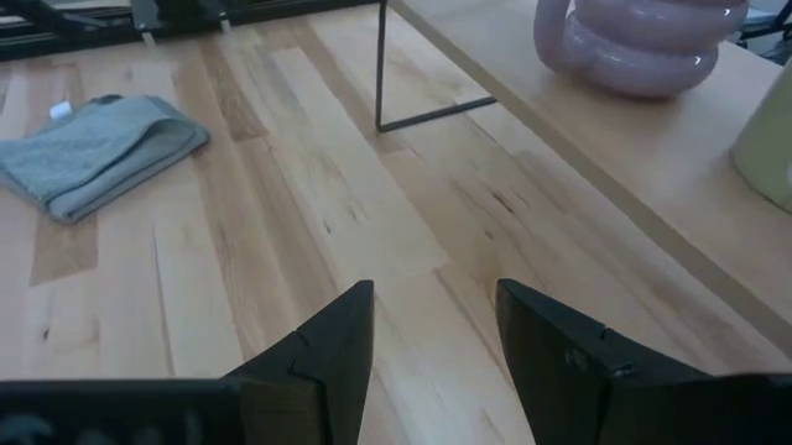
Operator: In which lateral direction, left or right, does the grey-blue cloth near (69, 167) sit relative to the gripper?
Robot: left
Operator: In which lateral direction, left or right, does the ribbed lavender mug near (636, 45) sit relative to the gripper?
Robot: right
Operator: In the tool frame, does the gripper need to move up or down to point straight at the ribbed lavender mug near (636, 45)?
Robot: up
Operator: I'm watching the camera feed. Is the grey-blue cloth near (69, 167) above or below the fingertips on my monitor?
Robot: above
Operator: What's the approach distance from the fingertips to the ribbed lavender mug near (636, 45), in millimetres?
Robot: 140 mm
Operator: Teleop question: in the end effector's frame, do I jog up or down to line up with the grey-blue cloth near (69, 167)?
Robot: down
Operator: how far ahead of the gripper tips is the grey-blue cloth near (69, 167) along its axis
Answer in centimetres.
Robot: 27.2 cm
